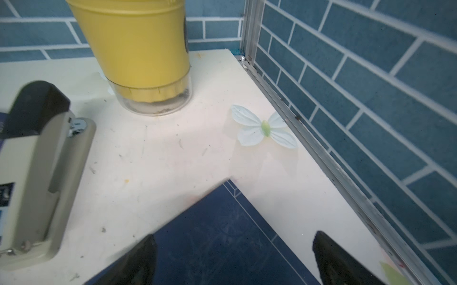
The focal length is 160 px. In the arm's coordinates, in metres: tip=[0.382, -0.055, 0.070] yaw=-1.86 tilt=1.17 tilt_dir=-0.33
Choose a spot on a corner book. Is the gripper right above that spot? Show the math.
Corner book: pixel (222, 234)
Going straight down, the gripper lands at: (225, 252)
Gap right in the image ~ -0.002 m
Gap up in the image ~ 0.013 m
Image right, in the arm's axes = (cos(yaw), sin(yaw)) = (cos(-1.86), sin(-1.86)) = (-0.285, -0.958)
Image up, in the arm's axes = (-sin(yaw), cos(yaw)) = (0.958, -0.285)
Move = gap right * image right + gap up * image up = -0.002 * (-0.285, -0.958) + 0.013 * (0.958, -0.285) = (0.013, -0.002) m
Goal = tip + move = (0.382, -0.055) + (0.013, -0.002) = (0.395, -0.057) m
Length of the move = sqrt(0.013**2 + (-0.002)**2) = 0.013 m
Lined up (within 0.02 m)? 0.013 < 0.02, so yes
